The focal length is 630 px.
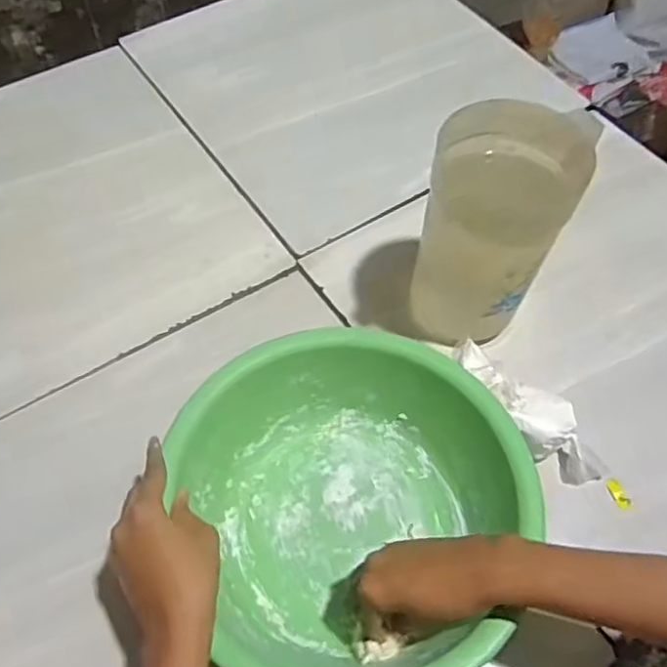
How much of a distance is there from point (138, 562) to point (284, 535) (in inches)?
6.66

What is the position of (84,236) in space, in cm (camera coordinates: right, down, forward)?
(-29.5, -11.4, 75.0)

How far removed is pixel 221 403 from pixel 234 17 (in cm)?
72.0

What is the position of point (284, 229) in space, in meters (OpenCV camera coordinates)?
(-0.060, -0.125, 0.775)

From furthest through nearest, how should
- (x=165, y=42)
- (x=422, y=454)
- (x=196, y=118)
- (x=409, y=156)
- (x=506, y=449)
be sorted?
(x=165, y=42) → (x=196, y=118) → (x=409, y=156) → (x=422, y=454) → (x=506, y=449)

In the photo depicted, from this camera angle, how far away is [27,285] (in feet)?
2.319

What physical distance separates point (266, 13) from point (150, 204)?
42.2cm

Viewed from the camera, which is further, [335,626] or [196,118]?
[196,118]

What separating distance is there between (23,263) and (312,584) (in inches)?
18.84

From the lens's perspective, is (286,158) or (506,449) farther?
(286,158)

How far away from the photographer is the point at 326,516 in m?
0.577

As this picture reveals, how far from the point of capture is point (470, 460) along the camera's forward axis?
1.830ft

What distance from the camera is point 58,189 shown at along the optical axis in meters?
0.778

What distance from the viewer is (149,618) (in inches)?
16.01

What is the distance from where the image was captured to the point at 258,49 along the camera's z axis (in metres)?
0.948

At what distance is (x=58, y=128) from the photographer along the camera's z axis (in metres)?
0.838

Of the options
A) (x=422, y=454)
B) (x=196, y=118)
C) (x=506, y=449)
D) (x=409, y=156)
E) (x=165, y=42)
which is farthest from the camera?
(x=165, y=42)

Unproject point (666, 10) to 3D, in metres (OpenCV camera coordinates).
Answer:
(0.993, -0.963, 1.954)

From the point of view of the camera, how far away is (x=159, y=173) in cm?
81.5

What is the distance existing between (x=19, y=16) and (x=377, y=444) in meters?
1.076

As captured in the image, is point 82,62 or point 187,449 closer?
point 187,449

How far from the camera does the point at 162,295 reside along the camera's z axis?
724 millimetres

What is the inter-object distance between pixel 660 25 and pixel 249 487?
206.9cm
